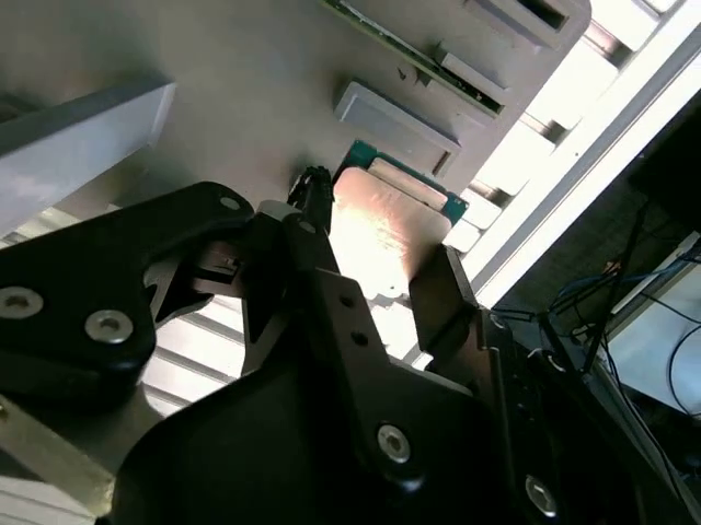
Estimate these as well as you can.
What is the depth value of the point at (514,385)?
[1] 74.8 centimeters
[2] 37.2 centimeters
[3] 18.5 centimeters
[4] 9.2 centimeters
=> [4] 9.2 centimeters
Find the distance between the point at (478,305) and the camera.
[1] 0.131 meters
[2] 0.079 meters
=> [1] 0.131 meters
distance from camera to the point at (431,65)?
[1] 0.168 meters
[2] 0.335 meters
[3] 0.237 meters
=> [1] 0.168 meters
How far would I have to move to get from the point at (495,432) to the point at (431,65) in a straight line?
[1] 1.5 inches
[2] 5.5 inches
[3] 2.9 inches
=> [2] 5.5 inches
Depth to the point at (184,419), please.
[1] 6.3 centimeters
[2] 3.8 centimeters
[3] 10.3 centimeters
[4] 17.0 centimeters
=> [1] 6.3 centimeters
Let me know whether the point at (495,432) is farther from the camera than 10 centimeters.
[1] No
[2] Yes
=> [1] No
